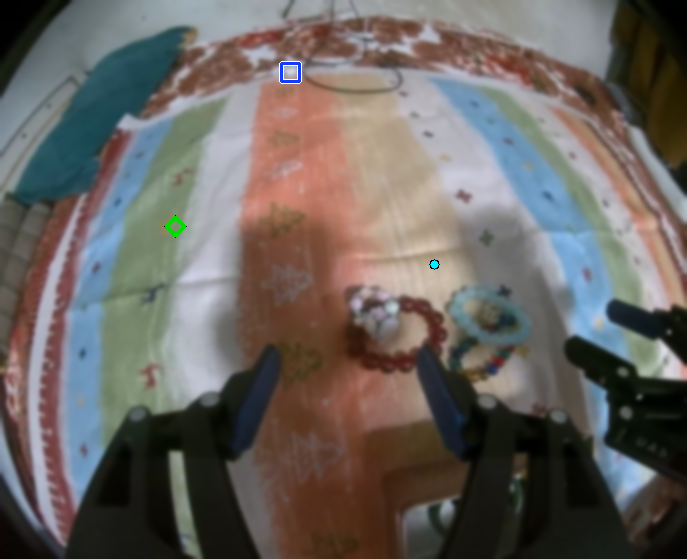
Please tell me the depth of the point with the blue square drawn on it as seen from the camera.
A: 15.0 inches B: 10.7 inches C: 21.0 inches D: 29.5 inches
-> A
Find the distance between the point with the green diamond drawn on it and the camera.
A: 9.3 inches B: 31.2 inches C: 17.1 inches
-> A
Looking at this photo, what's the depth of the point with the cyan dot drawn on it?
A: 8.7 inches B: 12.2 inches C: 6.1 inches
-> A
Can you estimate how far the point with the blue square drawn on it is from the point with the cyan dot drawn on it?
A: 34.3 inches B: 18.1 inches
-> B
